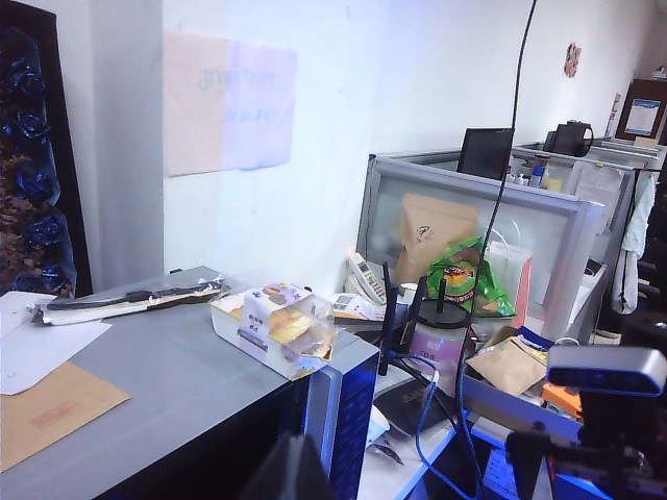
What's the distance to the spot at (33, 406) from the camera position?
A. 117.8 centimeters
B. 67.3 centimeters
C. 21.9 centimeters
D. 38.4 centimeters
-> D.
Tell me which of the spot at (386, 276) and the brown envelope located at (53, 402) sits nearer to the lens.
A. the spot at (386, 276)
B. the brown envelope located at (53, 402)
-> B.
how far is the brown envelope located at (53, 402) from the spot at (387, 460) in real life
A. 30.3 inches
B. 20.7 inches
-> B.
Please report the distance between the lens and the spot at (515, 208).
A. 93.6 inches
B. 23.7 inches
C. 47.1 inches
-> C.
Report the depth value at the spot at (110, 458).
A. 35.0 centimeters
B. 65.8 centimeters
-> A.
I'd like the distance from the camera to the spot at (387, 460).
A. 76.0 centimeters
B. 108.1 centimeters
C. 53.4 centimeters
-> A.
